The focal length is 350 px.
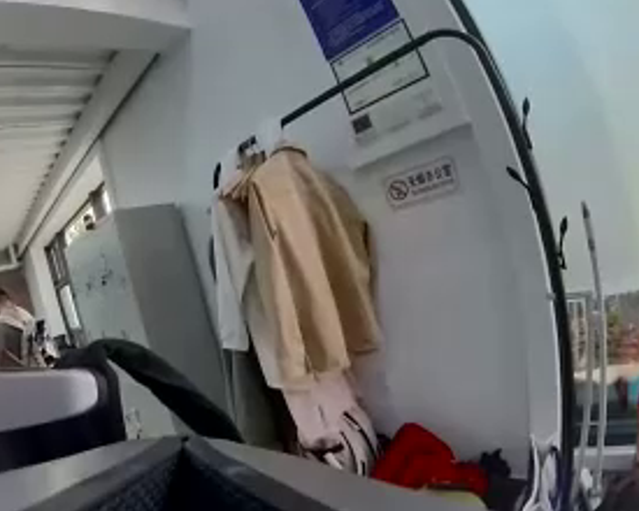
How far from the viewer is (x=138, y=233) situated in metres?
1.567

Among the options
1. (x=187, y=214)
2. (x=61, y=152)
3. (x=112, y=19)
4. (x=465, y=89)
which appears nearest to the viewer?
(x=465, y=89)

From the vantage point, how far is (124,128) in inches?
80.18

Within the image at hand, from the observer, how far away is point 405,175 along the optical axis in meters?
1.226

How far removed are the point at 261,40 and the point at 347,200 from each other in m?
0.771

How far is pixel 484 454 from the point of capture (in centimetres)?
116.5

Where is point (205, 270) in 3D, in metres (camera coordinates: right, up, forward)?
(-0.603, -0.080, 1.817)

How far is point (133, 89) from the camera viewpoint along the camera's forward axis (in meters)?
1.903

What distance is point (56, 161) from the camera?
99.56 inches

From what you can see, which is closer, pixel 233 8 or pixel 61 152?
pixel 233 8

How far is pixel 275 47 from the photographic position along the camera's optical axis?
1324mm

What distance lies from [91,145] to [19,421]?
9.368 feet

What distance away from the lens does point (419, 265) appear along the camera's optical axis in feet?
4.125

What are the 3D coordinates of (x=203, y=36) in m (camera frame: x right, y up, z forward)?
(-0.504, 1.097, 1.514)

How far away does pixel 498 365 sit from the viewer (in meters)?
1.152

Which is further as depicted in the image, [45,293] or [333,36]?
[45,293]

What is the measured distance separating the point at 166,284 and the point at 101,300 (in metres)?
0.478

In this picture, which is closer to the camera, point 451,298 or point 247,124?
point 451,298

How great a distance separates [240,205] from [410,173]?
22.97 inches

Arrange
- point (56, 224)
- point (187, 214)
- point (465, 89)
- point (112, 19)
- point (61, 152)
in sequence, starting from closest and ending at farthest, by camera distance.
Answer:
1. point (465, 89)
2. point (112, 19)
3. point (187, 214)
4. point (61, 152)
5. point (56, 224)

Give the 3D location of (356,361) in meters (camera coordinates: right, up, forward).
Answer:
(0.162, -0.427, 1.446)

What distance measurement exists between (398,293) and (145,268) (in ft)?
3.784

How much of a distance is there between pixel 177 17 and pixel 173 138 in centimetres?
64.8
